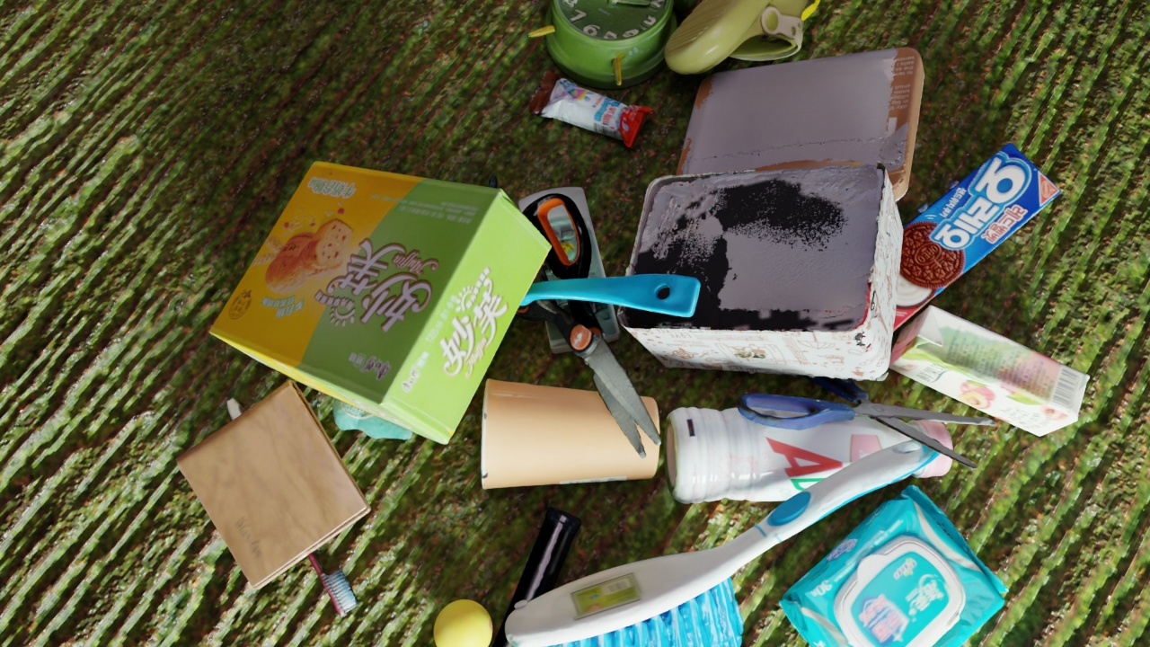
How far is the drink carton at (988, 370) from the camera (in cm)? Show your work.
Opposite edges: (898, 333), (1078, 415)
Actual span parallel to the image plane ≈ 14.6 cm
Apparent span = √((1078 - 898)² + (415 - 333)²) = 198 px
Focal length ≈ 820 px
Distance from the camera = focal length · actual span / apparent span = 820 · 14.6 / 198 = 60.5 cm
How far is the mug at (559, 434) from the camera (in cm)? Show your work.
Opposite edges: (480, 446), (659, 446)
Actual span parallel to the image plane ≈ 12.8 cm
Apparent span = 659 - 480 = 179 px
Distance from the camera = focal length · actual span / apparent span = 820 · 12.8 / 179 = 58.6 cm
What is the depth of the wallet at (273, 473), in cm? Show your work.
Opposite edges: (229, 421), (316, 550)
Actual span parallel to the image plane ≈ 11.2 cm
Apparent span = √((316 - 229)² + (550 - 421)²) = 156 px
Distance from the camera = focal length · actual span / apparent span = 820 · 11.2 / 156 = 58.9 cm
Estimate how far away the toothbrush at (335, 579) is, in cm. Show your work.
Opposite edges: (234, 399), (350, 611)
Actual span parallel to the image plane ≈ 17.9 cm
Apparent span = √((350 - 234)² + (611 - 399)²) = 242 px
Distance from the camera = focal length · actual span / apparent span = 820 · 17.9 / 242 = 60.7 cm
